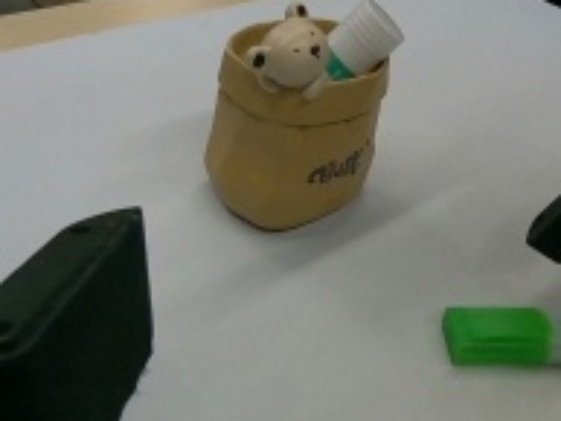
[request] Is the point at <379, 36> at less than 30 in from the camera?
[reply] yes
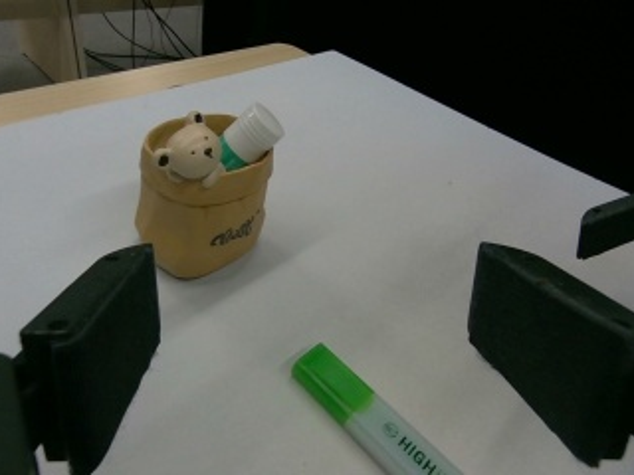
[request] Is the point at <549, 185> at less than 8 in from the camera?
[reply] no
